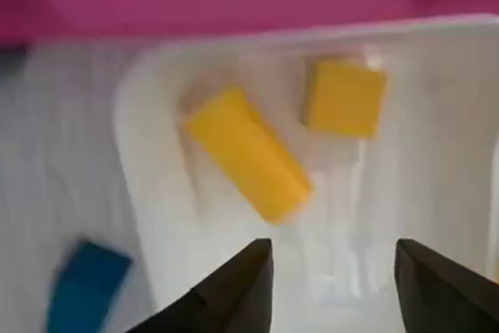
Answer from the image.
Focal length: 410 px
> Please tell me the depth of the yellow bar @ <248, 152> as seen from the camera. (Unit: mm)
180 millimeters
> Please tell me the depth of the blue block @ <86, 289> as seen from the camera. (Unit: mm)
202 millimeters
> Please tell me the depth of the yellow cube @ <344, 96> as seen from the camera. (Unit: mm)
177 millimeters
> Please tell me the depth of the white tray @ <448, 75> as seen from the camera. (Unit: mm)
202 millimeters
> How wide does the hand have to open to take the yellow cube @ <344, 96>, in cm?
3.4 centimeters
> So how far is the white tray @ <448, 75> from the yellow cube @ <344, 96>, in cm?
6.2 centimeters
